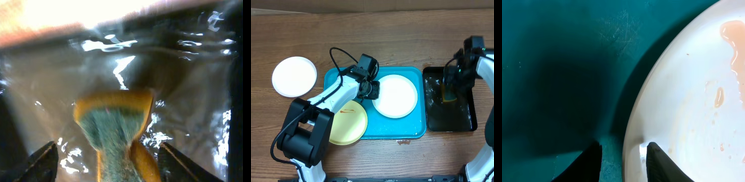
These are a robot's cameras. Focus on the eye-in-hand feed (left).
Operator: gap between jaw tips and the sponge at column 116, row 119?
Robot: about 20 mm
